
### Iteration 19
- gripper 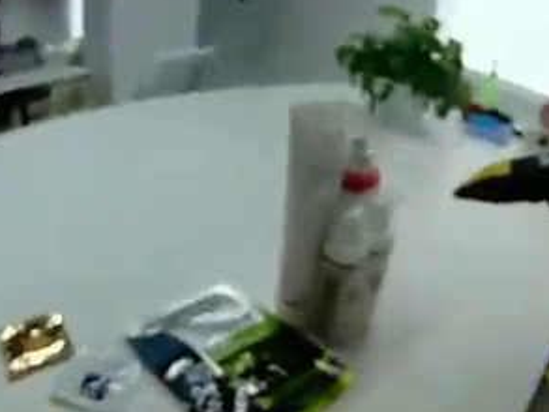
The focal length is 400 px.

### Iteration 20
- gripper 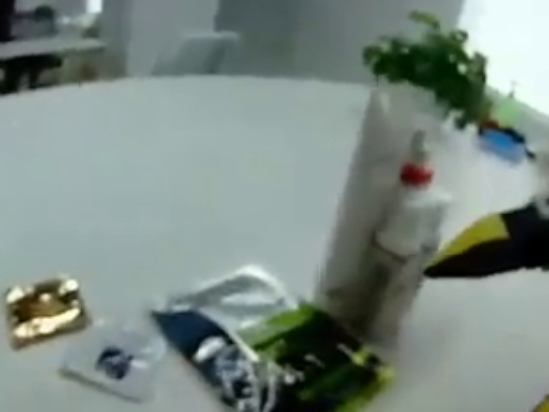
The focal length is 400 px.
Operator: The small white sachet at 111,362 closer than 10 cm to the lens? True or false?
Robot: False
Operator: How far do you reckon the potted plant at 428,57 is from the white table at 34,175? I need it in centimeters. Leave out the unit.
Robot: 93.5
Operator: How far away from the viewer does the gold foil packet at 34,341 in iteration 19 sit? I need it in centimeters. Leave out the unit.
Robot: 28.3
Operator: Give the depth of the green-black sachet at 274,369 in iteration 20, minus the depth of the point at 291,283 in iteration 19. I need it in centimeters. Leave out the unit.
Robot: -4.9
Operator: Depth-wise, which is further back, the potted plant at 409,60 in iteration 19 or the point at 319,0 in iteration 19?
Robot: point at 319,0 in iteration 19
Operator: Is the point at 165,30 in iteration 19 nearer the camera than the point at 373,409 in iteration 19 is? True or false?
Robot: False
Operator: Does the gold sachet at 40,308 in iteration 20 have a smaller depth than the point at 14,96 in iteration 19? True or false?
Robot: True
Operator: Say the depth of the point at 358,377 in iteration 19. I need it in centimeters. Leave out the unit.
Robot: 28.2
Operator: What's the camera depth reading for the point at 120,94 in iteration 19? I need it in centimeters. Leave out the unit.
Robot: 273.9
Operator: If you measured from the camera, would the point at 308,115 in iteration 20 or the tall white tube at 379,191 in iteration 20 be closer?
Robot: tall white tube at 379,191 in iteration 20
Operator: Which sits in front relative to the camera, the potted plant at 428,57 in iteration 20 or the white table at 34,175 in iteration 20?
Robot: white table
